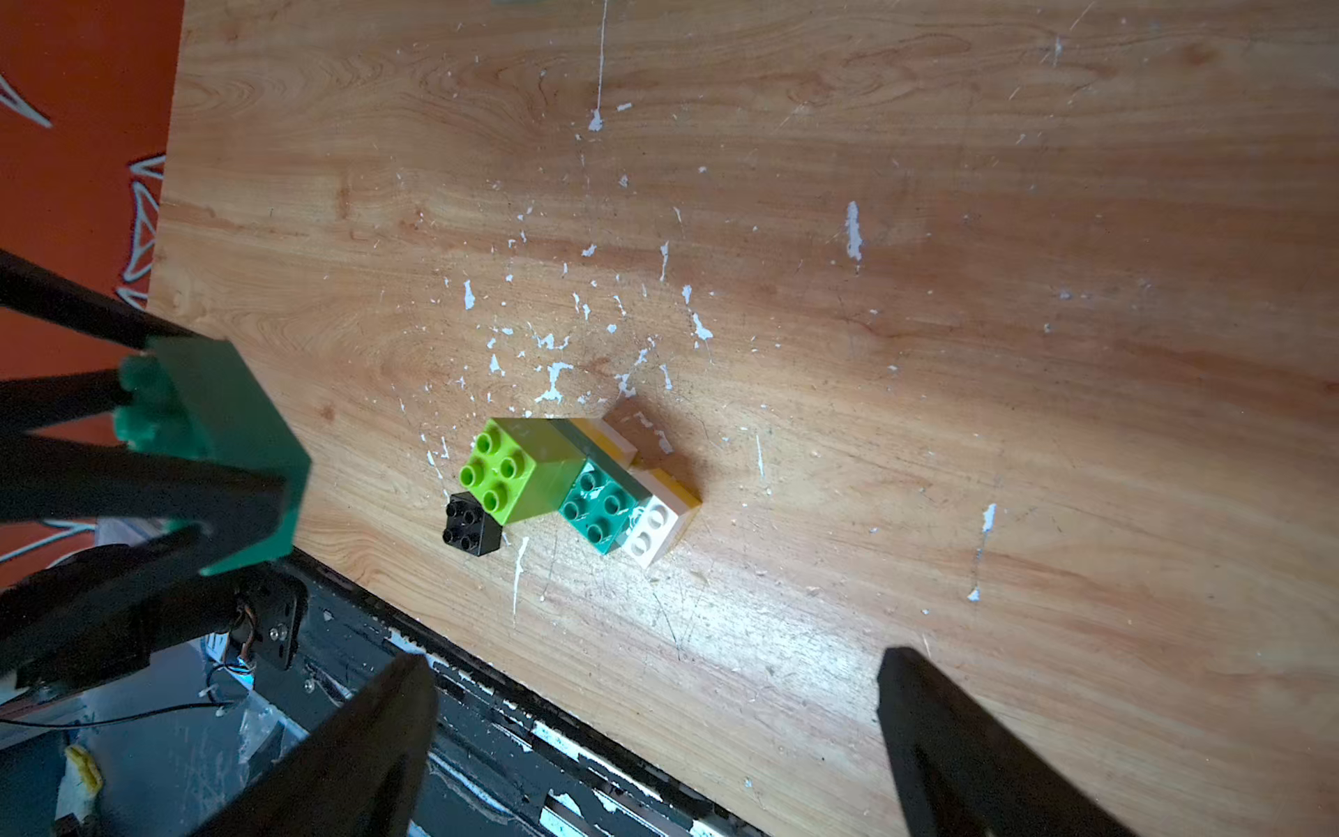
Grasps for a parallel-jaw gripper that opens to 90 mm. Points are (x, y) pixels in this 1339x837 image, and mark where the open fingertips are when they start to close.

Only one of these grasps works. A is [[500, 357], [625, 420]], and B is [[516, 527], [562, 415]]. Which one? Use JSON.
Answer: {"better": "B", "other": "misses"}

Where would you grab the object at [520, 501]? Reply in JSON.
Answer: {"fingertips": [[520, 536], [569, 415]]}

